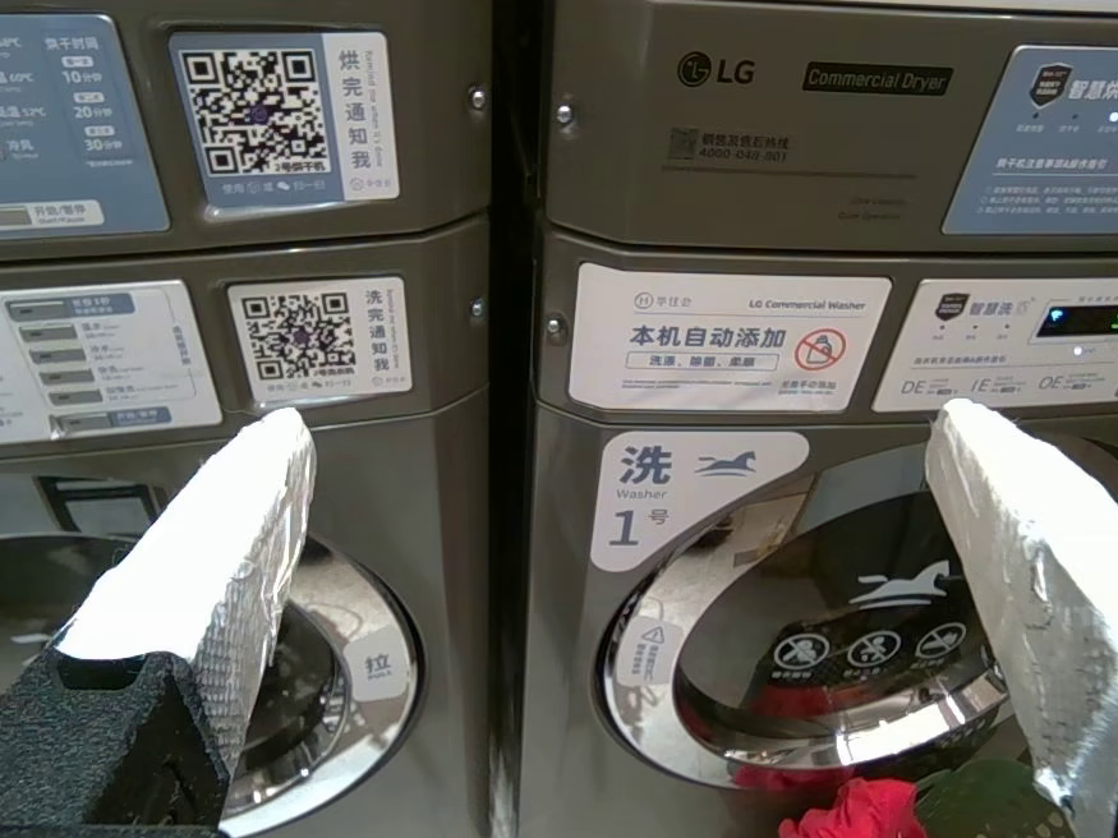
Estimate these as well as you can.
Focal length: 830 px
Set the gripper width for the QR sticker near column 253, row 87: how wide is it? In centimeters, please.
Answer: Somewhere near 6.2 cm.
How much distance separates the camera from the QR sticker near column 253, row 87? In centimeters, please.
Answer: Roughly 40.2 cm from the viewpoint.
